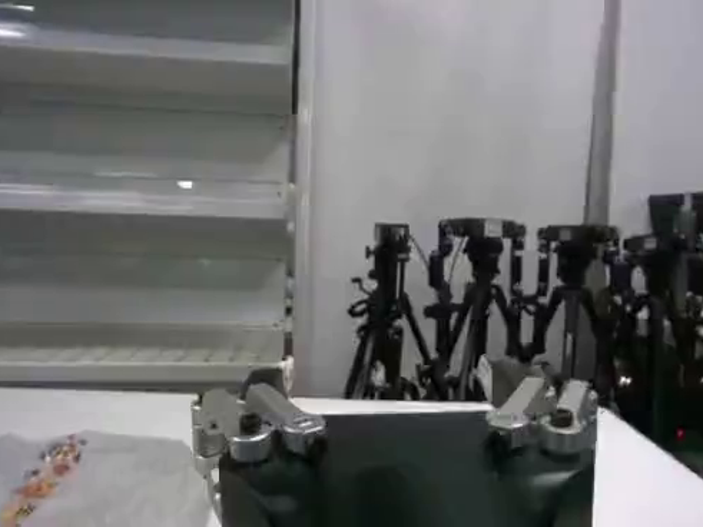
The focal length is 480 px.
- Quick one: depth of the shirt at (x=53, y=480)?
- Approximately 1.5 feet.
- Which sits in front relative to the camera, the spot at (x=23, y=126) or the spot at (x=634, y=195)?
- The spot at (x=23, y=126) is closer to the camera.
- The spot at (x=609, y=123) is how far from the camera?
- It's about 5.7 feet away.
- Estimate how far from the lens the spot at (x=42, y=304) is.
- Somewhere near 4.6 feet.
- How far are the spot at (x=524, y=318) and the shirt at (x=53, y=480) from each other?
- Roughly 4.3 feet in a straight line.
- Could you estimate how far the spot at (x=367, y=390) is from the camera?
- About 3.8 feet.
